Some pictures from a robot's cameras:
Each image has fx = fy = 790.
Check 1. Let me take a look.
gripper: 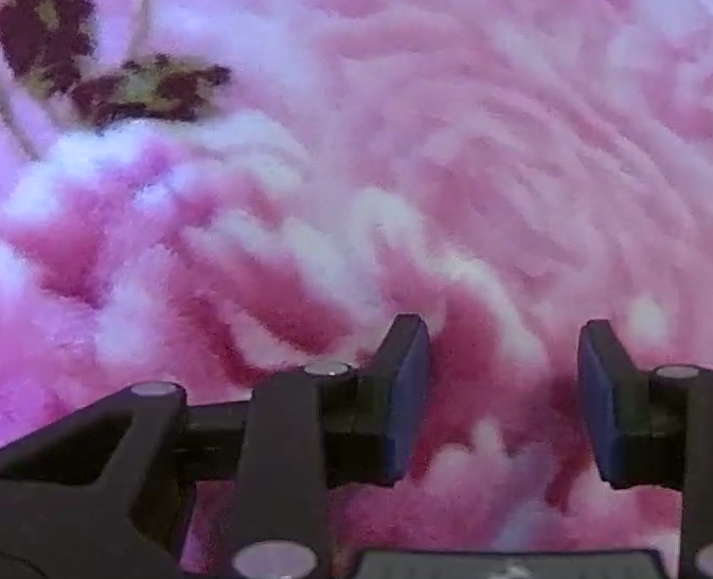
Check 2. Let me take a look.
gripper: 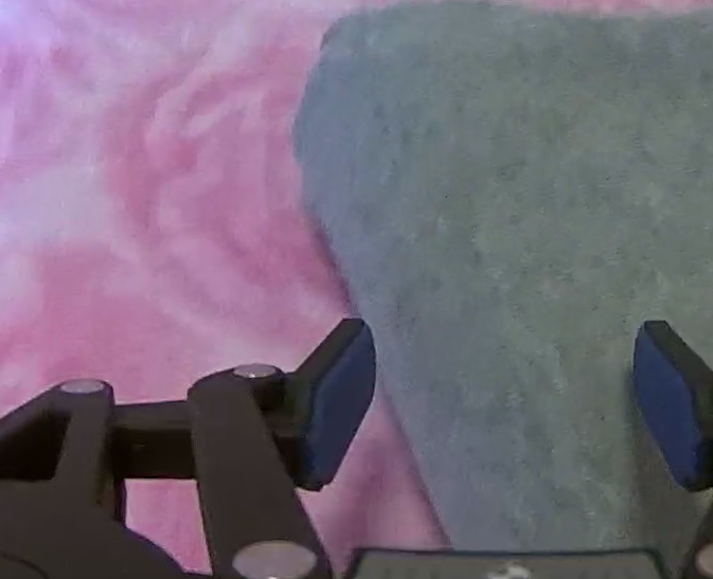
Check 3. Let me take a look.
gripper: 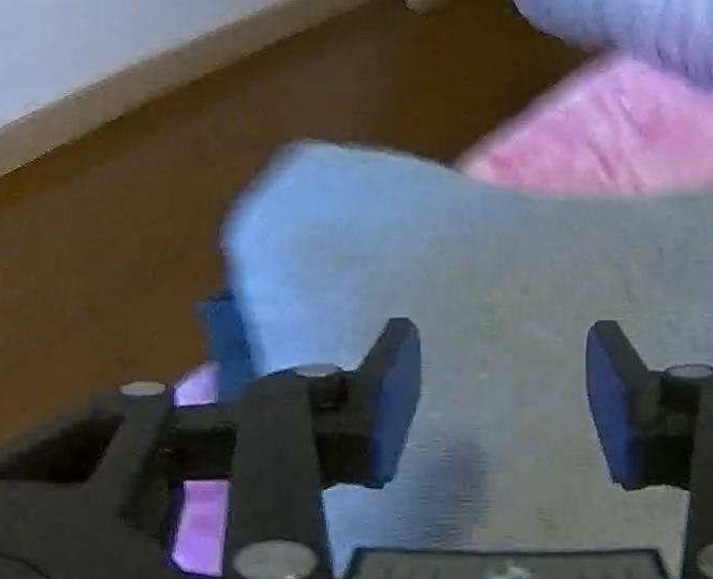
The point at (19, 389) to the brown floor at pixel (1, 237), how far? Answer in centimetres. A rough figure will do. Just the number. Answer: 27
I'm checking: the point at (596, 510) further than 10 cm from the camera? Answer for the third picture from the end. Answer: Yes
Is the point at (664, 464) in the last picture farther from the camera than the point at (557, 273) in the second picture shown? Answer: No
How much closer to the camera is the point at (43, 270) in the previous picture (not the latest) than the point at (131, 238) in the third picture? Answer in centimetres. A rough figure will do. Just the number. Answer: 92
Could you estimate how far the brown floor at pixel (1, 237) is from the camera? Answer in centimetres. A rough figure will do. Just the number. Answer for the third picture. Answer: 112
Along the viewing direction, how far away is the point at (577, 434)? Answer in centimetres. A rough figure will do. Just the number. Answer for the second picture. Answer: 16
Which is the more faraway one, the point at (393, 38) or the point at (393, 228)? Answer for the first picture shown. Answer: point at (393, 38)
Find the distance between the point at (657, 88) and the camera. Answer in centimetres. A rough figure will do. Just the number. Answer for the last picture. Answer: 51
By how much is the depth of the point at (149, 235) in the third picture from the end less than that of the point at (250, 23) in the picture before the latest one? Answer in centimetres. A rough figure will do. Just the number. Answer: 12
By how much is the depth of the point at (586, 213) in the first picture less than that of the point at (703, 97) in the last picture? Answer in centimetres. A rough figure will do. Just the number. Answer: 30
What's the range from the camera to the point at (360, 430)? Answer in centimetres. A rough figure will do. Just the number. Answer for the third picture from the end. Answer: 10
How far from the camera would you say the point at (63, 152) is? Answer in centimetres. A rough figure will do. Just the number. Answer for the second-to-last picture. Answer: 25
